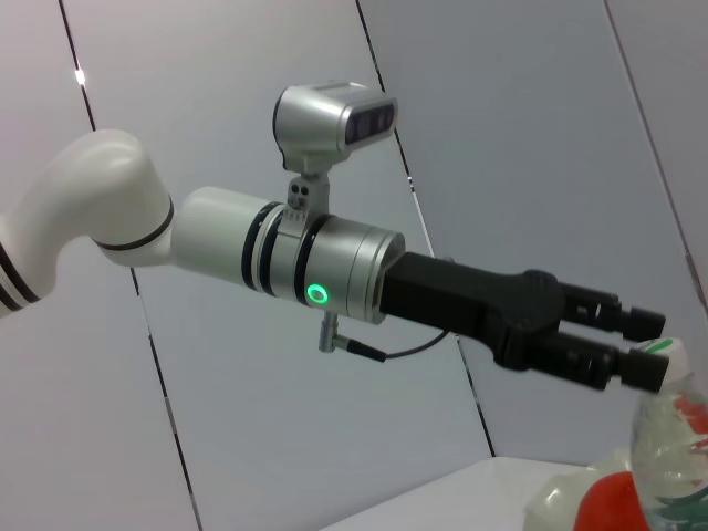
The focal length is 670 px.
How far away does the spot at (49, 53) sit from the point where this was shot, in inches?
Roughly 32.9 inches.

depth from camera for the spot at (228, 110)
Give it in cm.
Roughly 90.5 centimeters.

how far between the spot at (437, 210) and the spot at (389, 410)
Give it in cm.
Roughly 28.3 centimeters.

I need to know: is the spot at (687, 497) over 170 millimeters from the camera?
Yes.

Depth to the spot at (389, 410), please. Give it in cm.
Roughly 90.7 centimeters.

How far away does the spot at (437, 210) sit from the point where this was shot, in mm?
Roughly 933 millimeters.

